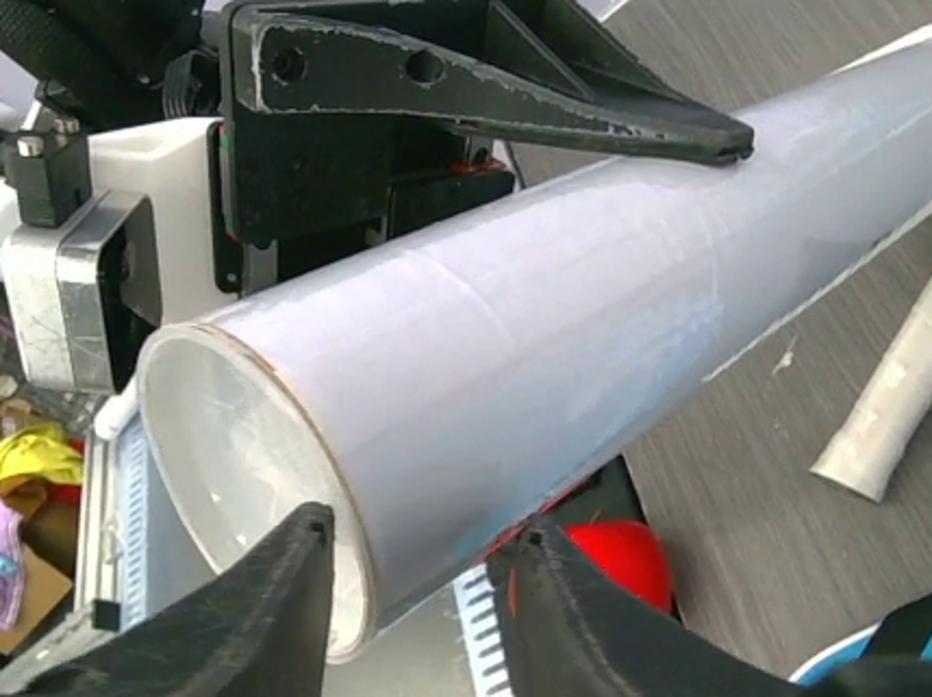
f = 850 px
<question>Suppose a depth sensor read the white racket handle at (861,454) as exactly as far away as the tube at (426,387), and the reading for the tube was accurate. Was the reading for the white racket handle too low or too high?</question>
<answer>too low</answer>
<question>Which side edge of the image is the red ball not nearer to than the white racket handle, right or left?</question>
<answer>right</answer>
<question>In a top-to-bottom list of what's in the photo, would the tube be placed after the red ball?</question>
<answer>no</answer>
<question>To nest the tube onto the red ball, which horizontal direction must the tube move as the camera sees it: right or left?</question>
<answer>right</answer>
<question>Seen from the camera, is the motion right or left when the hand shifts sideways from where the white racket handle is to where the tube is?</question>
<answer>left</answer>
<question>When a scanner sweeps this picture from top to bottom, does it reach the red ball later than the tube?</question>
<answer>yes</answer>
